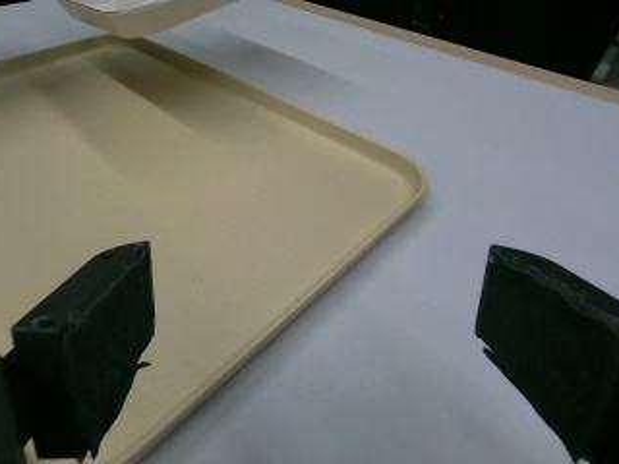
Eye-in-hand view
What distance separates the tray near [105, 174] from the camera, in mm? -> 273
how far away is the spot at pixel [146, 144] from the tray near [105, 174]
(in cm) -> 4.1
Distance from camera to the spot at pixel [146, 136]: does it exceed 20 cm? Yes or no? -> Yes
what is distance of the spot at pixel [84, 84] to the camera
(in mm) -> 358
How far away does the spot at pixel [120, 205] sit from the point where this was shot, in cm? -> 25.3
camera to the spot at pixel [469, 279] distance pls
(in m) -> 0.232
